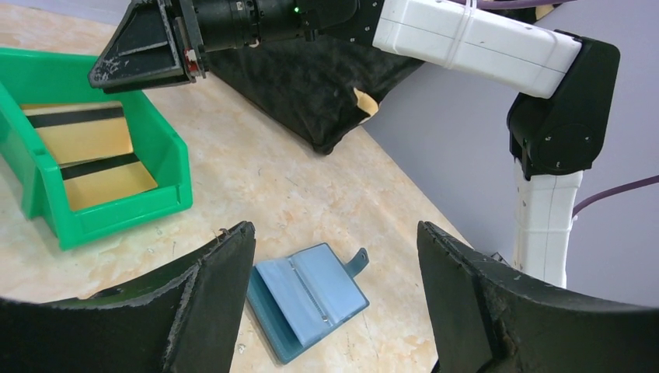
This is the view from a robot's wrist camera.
Is the green bin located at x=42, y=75 right of the gripper or left of it? Answer: Left.
How far should I advance the hand so its fingertips are level with the green bin? Say it as you would aloud. Answer: Two hundred four millimetres.
